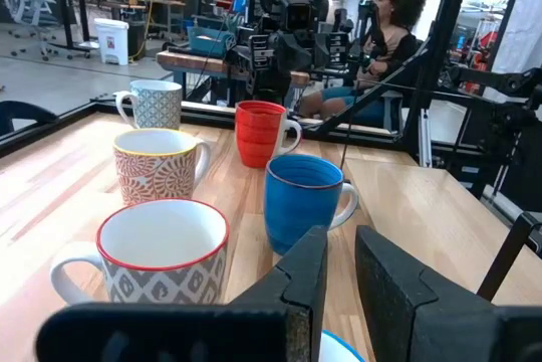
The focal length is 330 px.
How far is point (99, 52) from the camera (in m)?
4.752
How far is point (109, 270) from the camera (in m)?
0.197
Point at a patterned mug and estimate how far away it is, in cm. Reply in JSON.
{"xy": [160, 167], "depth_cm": 33.8}
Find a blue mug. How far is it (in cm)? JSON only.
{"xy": [296, 190], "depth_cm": 32.9}
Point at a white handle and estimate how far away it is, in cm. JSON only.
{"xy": [77, 251], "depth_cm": 21.1}
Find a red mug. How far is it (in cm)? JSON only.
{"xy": [263, 124], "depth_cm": 53.7}
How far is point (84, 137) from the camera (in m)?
0.588
